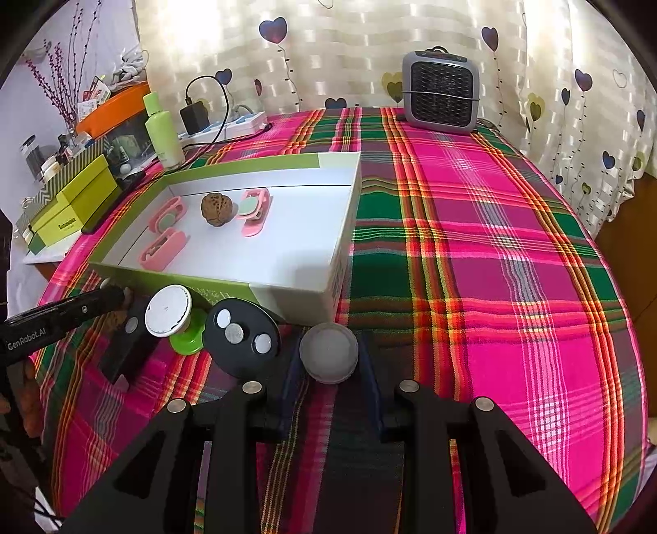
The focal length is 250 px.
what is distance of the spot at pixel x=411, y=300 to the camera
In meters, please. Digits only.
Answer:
0.140
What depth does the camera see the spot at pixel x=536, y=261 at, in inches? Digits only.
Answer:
5.6
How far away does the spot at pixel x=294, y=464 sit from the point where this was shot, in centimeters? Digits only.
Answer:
9.2
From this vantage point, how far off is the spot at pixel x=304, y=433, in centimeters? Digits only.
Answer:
10.2
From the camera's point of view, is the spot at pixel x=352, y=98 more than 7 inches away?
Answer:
yes
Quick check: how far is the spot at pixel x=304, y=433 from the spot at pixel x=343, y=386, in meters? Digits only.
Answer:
0.030
